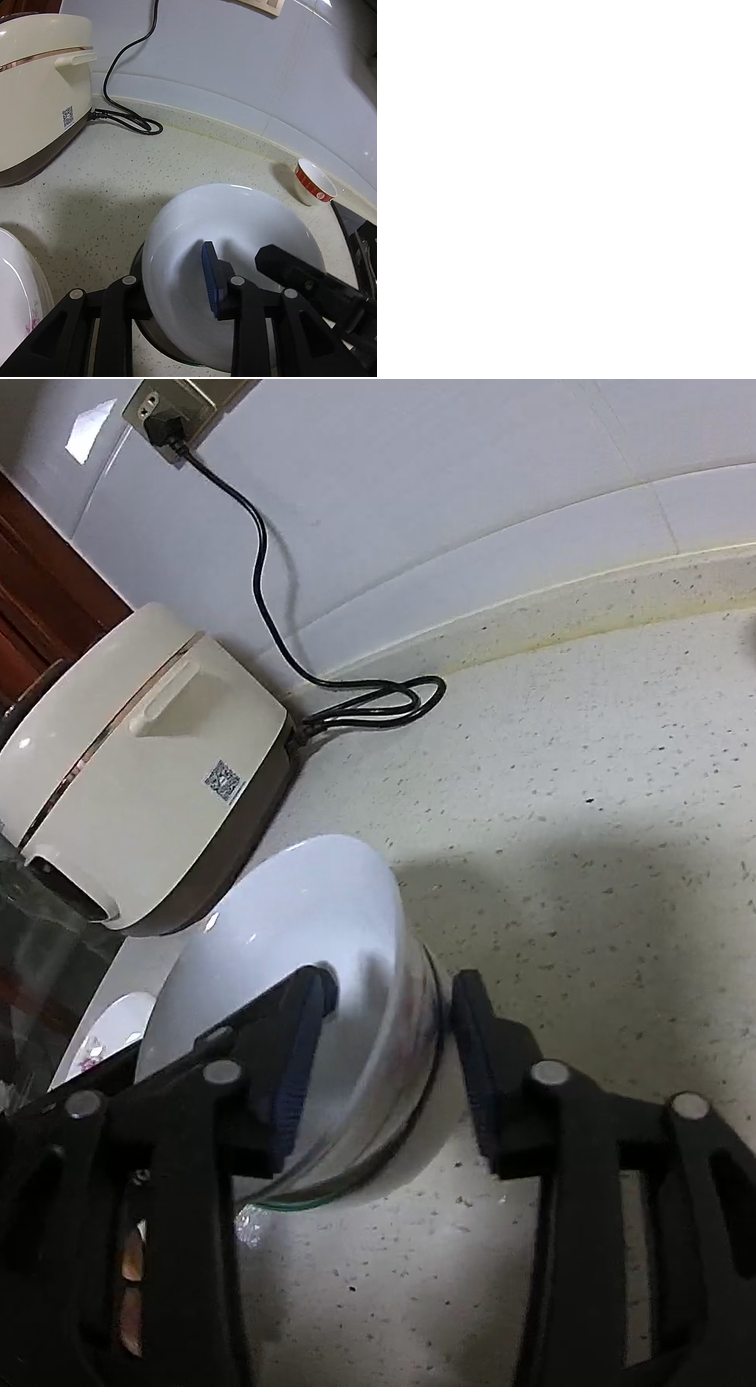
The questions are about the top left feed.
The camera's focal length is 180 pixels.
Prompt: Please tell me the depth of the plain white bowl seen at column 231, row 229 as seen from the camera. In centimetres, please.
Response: roughly 14.1 cm

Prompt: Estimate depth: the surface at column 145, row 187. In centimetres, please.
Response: roughly 23.3 cm

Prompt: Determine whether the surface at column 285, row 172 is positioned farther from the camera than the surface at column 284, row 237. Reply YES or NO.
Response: YES

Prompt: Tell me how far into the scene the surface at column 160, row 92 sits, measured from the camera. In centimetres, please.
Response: roughly 33.6 cm

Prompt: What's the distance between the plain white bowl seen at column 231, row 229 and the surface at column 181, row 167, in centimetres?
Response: roughly 16.2 cm

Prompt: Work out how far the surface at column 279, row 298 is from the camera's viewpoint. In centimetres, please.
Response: roughly 6.4 cm

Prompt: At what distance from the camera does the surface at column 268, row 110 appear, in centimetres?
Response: roughly 33.3 cm

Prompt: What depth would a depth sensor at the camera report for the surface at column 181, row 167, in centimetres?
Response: roughly 28.2 cm

